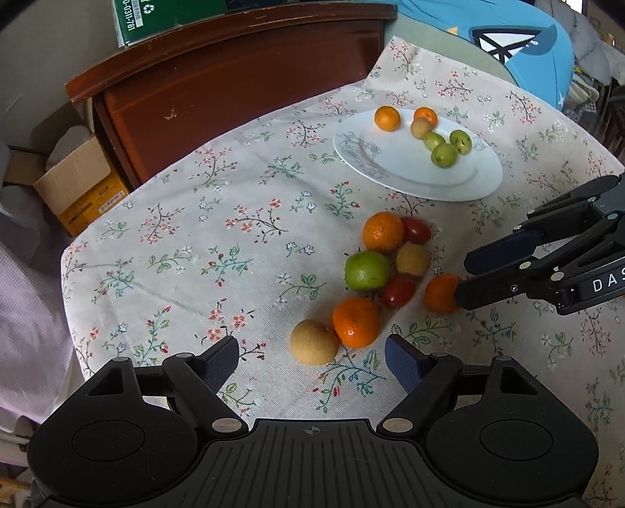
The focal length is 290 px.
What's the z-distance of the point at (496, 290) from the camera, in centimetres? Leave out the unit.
14.3
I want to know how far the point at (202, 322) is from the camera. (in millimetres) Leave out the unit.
201
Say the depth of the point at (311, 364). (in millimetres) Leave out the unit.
168
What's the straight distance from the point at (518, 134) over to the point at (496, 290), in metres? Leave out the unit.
0.337
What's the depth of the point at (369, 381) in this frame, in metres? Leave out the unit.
0.171
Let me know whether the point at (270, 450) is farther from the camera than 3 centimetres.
Yes
